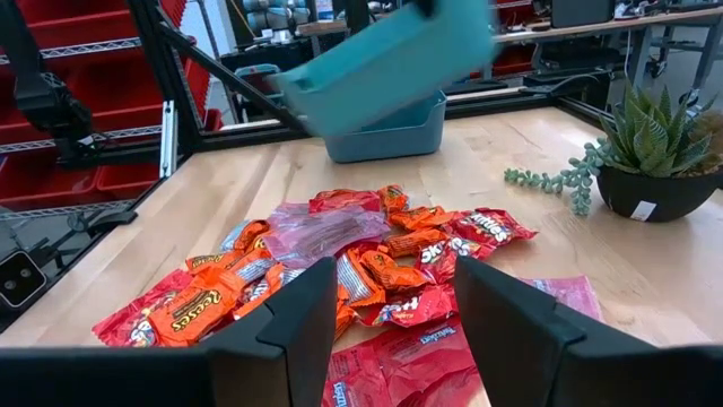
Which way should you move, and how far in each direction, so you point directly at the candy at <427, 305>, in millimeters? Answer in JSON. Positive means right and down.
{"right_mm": 36, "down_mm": 107}
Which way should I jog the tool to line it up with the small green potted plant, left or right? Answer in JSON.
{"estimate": "right"}
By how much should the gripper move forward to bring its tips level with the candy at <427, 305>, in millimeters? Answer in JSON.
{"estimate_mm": 131}
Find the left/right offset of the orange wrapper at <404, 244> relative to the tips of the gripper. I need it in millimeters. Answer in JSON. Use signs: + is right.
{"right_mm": 27}
